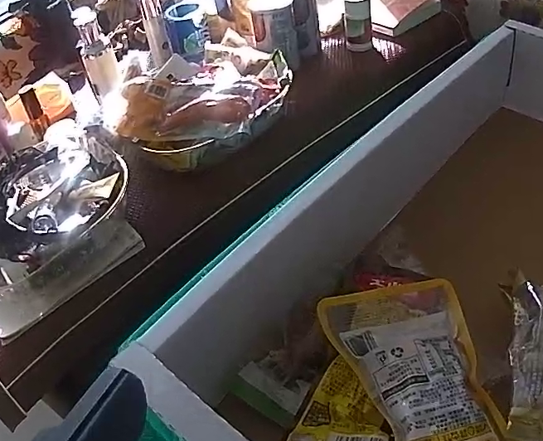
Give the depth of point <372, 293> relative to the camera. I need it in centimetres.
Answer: 32.5 centimetres
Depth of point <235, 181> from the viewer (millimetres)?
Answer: 620 millimetres
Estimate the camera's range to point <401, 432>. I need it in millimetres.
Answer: 259 millimetres
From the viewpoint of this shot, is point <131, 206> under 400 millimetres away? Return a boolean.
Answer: false
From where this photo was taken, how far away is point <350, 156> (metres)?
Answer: 0.347 metres
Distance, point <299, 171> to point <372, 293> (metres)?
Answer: 0.352 metres
